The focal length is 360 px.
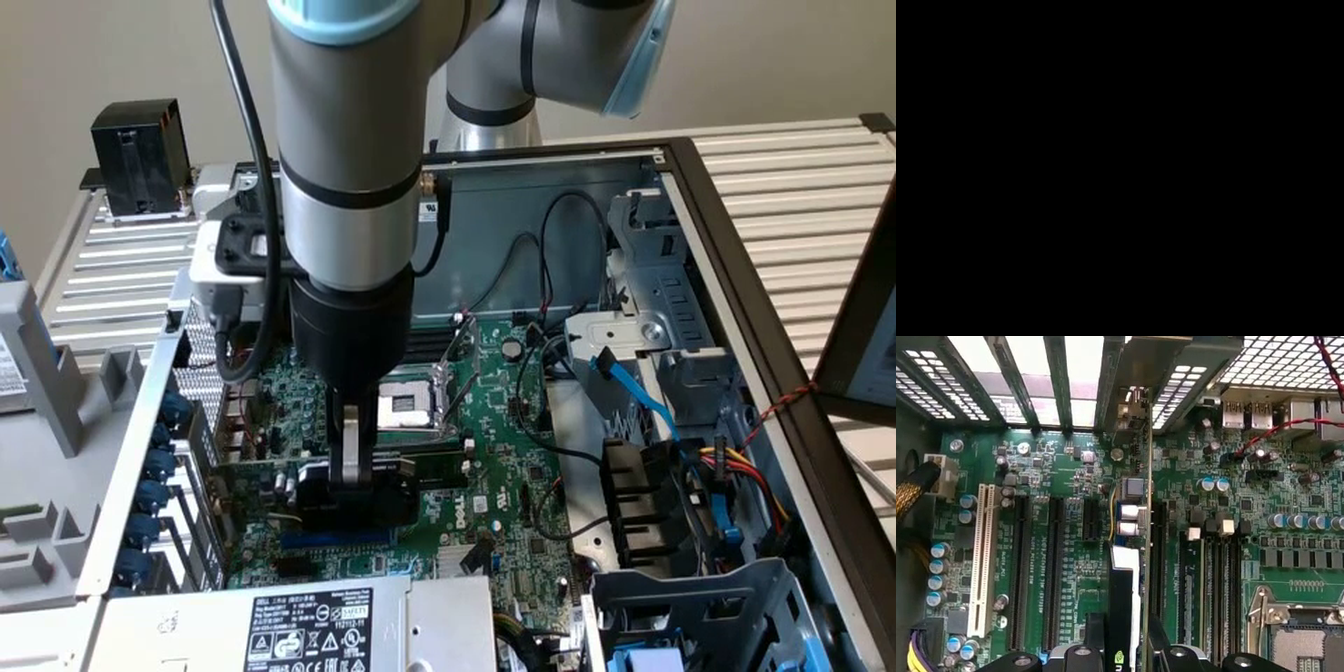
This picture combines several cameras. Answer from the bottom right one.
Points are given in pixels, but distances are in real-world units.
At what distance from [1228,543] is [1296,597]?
0.176ft

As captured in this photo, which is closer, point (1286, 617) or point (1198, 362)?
point (1198, 362)

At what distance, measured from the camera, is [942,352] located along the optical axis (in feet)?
0.41

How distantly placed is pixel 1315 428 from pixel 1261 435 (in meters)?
0.03

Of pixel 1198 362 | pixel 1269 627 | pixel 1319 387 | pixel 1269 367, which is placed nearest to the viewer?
pixel 1198 362

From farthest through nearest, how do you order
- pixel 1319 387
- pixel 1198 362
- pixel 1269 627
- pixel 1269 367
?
pixel 1269 627
pixel 1319 387
pixel 1269 367
pixel 1198 362

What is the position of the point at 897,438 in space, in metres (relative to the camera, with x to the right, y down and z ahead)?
(-0.116, -0.034, 0.177)

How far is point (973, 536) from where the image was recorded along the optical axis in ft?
0.68

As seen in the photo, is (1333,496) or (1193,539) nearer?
(1193,539)

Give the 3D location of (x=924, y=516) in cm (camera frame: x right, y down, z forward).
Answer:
(-11.7, 0.8, 20.5)

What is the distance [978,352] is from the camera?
0.423ft

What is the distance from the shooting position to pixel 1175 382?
14.8 cm

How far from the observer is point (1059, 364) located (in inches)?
5.37

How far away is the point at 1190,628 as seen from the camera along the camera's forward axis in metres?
0.22

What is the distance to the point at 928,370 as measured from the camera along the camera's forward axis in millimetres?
138

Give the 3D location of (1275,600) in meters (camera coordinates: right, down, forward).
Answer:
(0.095, 0.059, 0.227)

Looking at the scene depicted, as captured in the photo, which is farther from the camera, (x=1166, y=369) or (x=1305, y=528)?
(x=1305, y=528)

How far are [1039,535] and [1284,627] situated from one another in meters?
0.16

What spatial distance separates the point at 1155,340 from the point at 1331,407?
5.64 inches

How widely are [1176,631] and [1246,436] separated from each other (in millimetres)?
128

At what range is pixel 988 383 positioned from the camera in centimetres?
15.7

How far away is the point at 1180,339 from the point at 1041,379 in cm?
6.5

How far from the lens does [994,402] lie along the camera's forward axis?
0.18m
